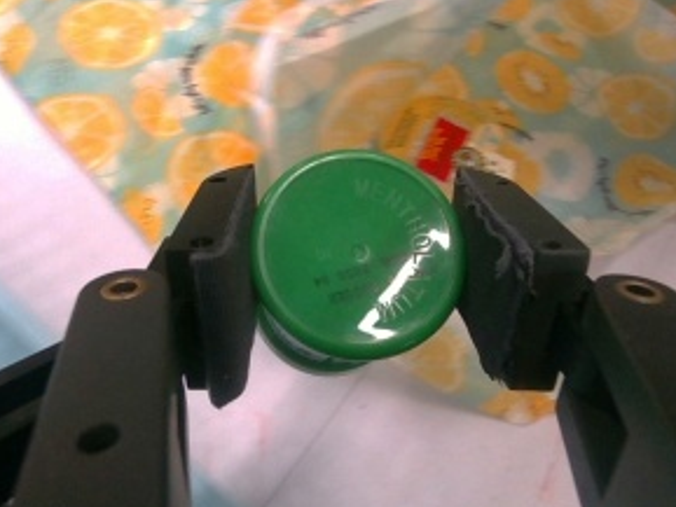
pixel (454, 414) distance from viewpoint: 23.4 cm.
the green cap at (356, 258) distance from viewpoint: 8.4 cm.
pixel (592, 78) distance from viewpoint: 32.7 cm.
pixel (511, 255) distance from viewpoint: 7.6 cm.
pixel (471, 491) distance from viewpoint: 22.3 cm.
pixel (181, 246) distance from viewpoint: 7.2 cm.
